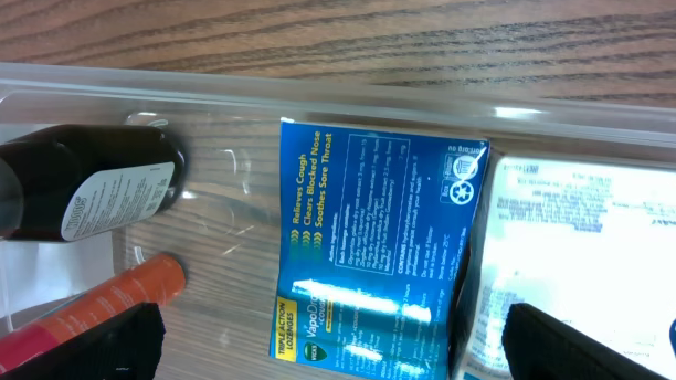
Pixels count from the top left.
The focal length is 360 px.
The distance between the lens and the spot at x=515, y=180 is 12 cm.
As the crow flies, the spot at x=35, y=341 to the spot at x=238, y=280 is 9 cm.
Comparing the spot at x=261, y=13 and the spot at x=631, y=57, the more distant object is the spot at x=261, y=13.
The distance of the spot at x=523, y=112 from the spot at x=515, y=180 is about 5 cm.
The Euclidean distance from the spot at x=631, y=57 to the spot at x=261, y=13 measures 16 cm.
Of the spot at x=238, y=280 and the spot at x=35, y=341, the one nearer the lens is the spot at x=35, y=341.
From the lens, the spot at x=133, y=32 is about 19 cm away.
